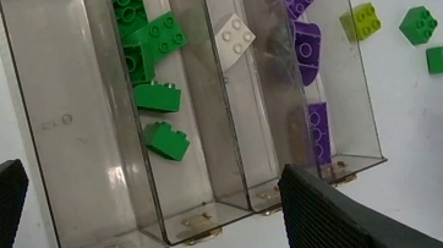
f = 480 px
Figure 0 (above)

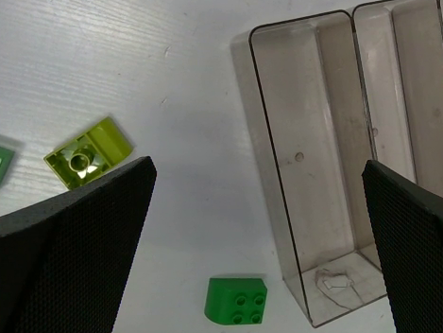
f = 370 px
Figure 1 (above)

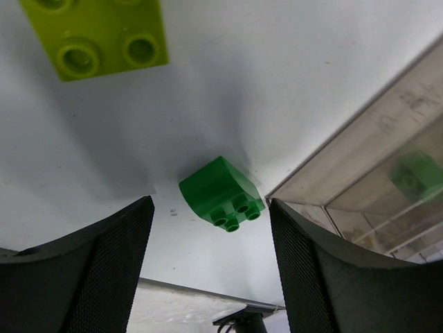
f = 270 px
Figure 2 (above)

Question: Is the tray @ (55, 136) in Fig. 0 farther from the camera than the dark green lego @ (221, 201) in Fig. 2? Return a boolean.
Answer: true

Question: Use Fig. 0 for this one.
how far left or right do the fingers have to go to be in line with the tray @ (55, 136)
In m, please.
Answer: 0.090 meters to the left

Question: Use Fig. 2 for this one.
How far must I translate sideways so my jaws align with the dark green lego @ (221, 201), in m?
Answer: 0.007 meters to the right

